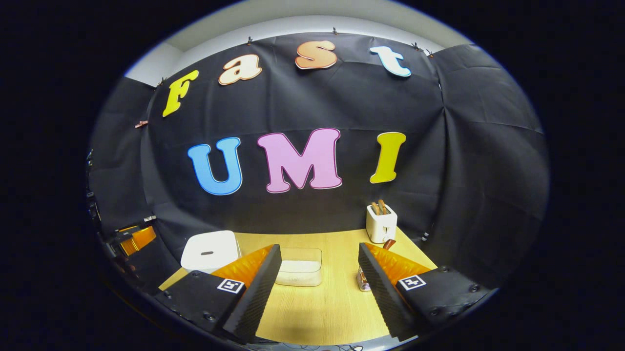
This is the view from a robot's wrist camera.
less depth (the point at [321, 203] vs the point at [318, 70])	point at [318, 70]
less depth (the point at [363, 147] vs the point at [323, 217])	point at [363, 147]
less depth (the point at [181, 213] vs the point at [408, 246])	point at [408, 246]
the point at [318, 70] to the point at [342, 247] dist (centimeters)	96.8
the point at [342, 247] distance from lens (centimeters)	70.6
